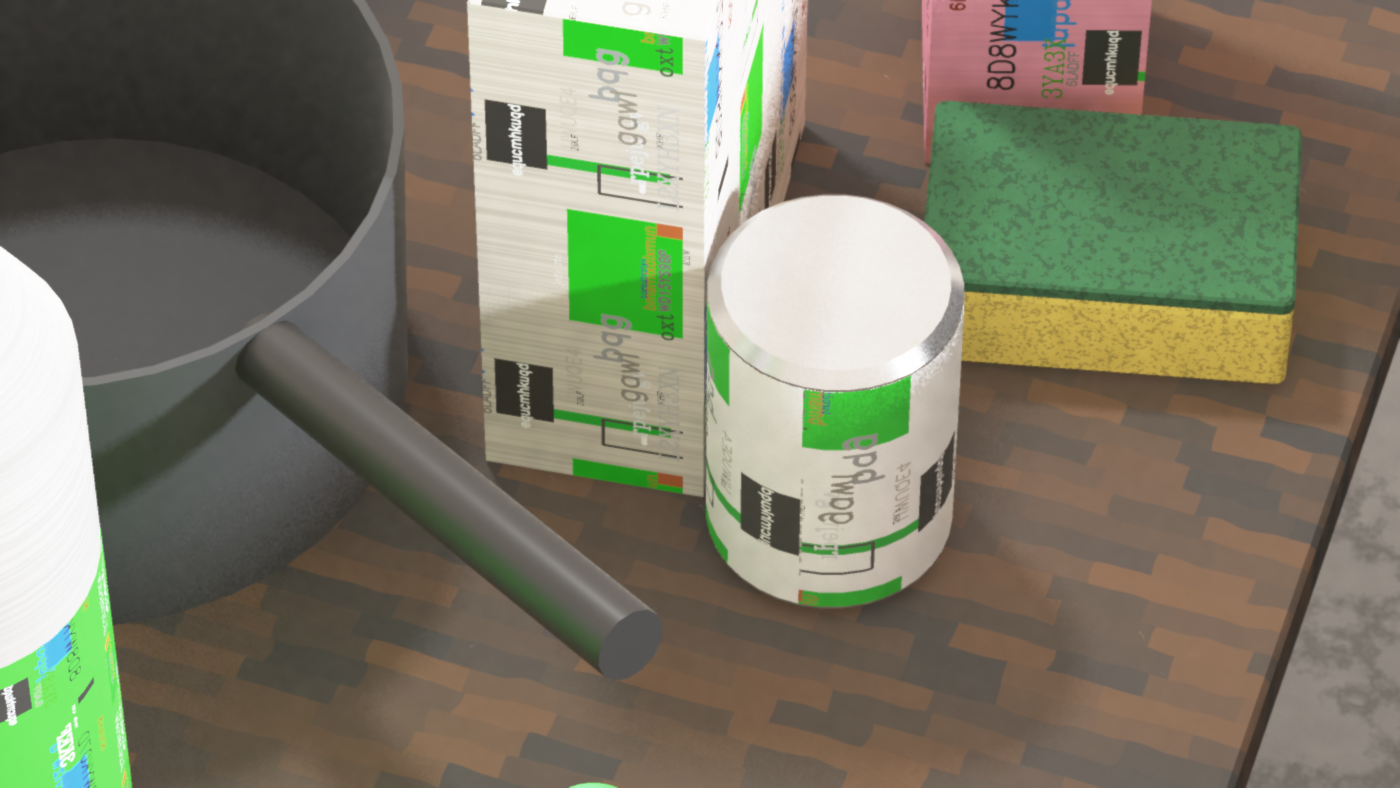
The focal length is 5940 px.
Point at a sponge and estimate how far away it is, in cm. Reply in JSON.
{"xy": [1119, 238], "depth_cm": 180.7}
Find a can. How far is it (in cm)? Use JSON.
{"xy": [832, 399], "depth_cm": 168.6}
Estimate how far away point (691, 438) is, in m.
1.772
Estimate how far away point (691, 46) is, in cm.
163.9
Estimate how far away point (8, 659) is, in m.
1.557
